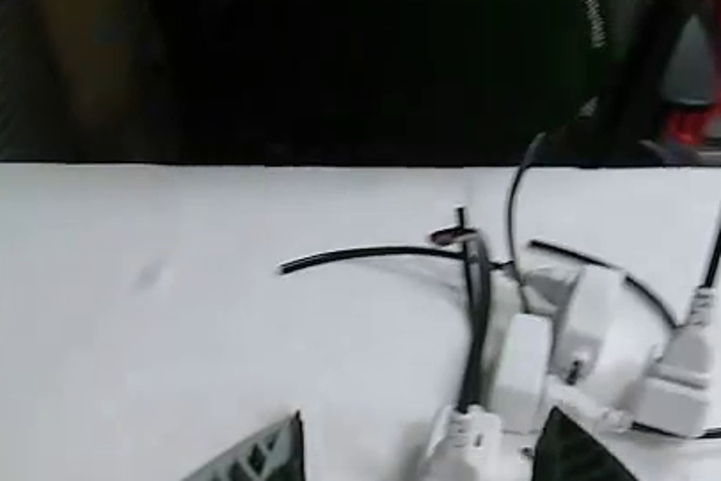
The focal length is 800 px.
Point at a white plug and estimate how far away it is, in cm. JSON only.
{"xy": [459, 462], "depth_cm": 29.7}
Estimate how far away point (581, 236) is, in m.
0.469
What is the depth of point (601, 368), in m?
0.385
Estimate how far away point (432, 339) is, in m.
0.403
